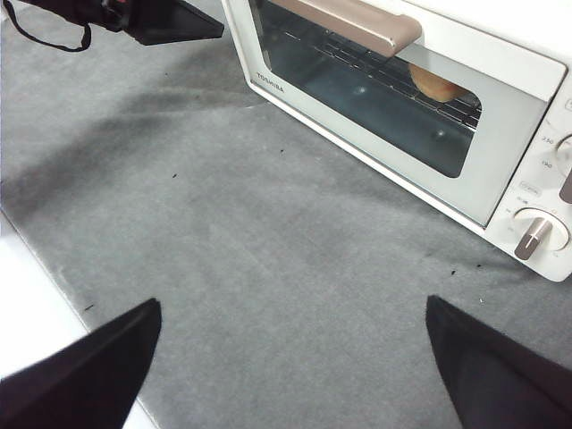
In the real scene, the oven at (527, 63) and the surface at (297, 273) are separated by 24.1 cm, point to point.
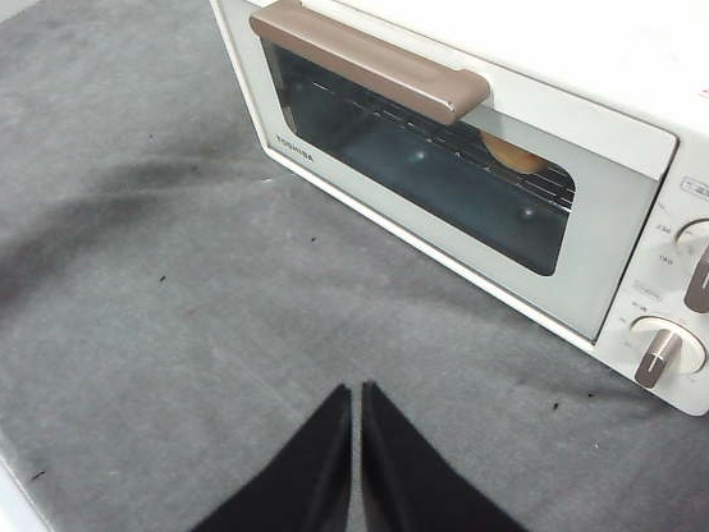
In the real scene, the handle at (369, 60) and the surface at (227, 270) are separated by 23.3 cm, point to point.
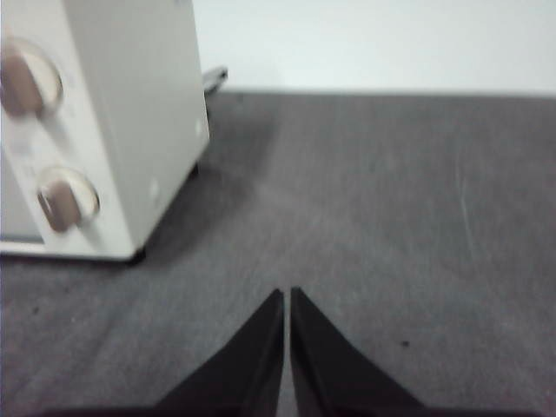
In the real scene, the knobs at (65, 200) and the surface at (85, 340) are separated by 9.0 cm, point to point.
